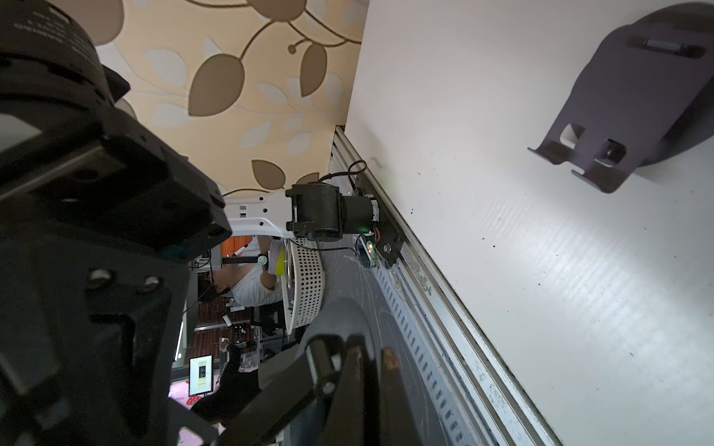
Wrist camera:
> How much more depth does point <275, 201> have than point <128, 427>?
32.0 cm
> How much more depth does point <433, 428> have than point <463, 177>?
4.5 cm
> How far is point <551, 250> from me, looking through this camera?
21.0 cm
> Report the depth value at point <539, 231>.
21.9 cm
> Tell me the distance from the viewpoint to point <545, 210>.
21.4 cm
